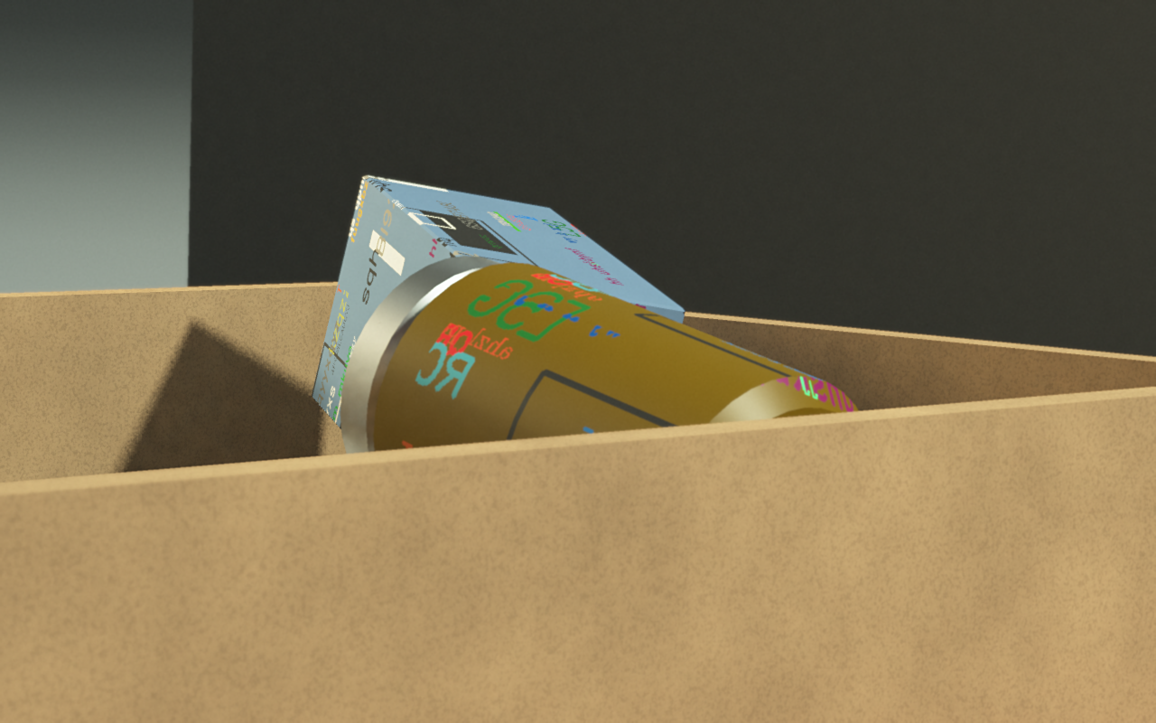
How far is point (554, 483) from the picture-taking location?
2.271 feet

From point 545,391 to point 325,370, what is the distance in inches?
10.04

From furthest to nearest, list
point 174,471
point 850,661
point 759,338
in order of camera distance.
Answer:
point 759,338
point 850,661
point 174,471

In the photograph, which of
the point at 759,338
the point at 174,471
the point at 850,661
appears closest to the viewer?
the point at 174,471

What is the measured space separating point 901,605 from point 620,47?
4.80m

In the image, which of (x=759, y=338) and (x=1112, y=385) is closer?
(x=1112, y=385)

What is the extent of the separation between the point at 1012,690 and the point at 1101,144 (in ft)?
13.46

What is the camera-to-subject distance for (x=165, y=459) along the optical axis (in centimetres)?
111.7

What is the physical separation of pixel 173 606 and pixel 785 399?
0.738ft

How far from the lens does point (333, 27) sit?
19.927 ft

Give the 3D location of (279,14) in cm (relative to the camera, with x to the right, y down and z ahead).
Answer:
(-54.6, -63.5, 618.4)

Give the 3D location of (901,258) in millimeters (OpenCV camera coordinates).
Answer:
(491, -155, 5126)

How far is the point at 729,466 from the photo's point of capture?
73.1 cm

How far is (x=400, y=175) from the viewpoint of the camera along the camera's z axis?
5957 millimetres

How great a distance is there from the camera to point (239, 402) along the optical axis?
113.9cm

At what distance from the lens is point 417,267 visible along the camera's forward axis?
39.70 inches

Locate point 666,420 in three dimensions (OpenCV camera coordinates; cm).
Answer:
(2.1, 1.4, 80.3)

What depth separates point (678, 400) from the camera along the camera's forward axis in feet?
2.64

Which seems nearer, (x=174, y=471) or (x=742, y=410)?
(x=174, y=471)

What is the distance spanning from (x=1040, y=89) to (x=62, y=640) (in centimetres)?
440.8

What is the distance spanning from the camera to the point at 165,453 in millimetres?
1117

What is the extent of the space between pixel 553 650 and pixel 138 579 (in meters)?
0.11
